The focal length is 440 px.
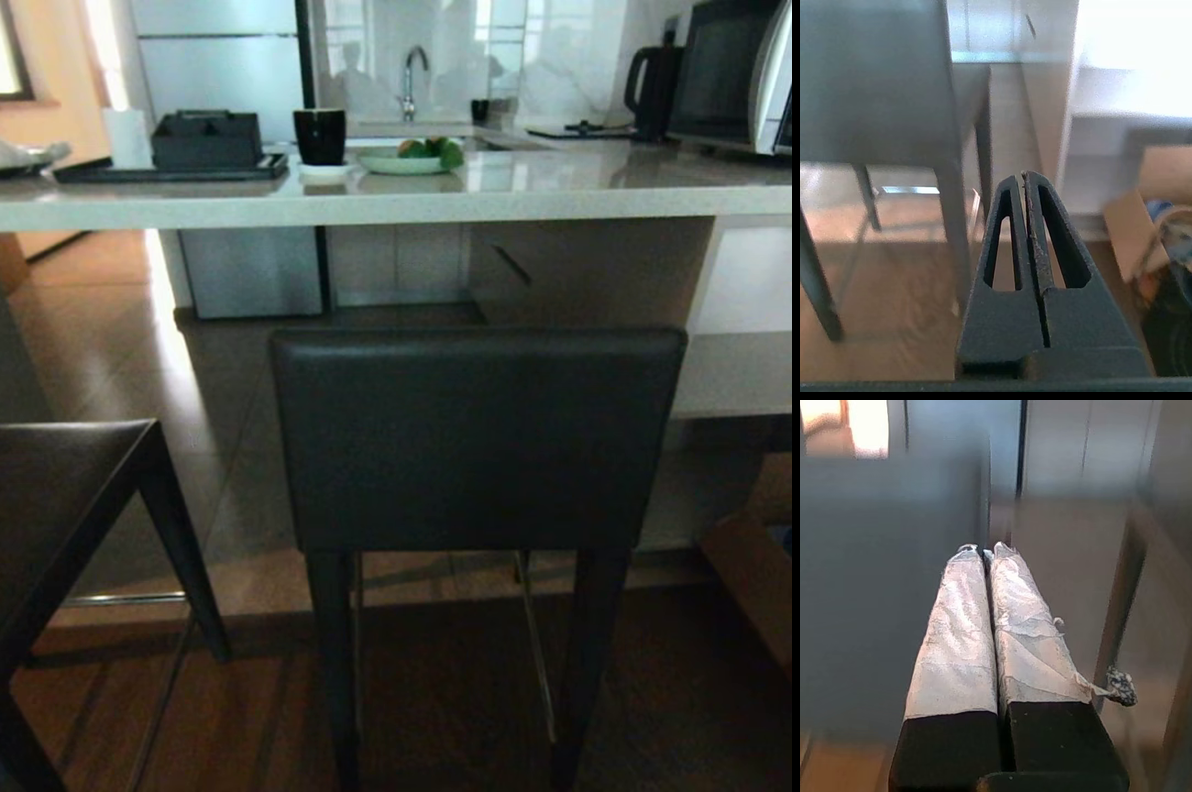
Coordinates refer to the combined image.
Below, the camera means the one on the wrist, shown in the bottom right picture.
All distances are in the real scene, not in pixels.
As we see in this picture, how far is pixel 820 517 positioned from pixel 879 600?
0.064 m

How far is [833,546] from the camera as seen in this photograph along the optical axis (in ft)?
0.839

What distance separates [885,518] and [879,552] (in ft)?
0.074

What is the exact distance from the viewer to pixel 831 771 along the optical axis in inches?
36.26

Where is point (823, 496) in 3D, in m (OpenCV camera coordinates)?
(-0.098, -0.057, 0.240)

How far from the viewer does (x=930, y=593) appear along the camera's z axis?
272 millimetres

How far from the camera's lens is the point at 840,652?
302 millimetres

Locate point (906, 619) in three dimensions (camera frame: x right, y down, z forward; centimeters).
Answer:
(-5.9, 1.5, 28.3)

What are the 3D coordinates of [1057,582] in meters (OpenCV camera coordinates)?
(0.223, -0.051, 1.648)

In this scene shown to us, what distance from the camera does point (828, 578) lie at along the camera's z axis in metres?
0.269

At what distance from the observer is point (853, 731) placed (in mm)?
348

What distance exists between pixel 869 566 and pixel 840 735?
0.170m

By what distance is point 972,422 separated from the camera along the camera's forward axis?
2.201 metres

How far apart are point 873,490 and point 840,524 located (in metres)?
0.031

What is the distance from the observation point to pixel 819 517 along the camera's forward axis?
9.70 inches

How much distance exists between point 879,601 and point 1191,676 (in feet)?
1.425

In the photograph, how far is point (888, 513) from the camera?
243 millimetres
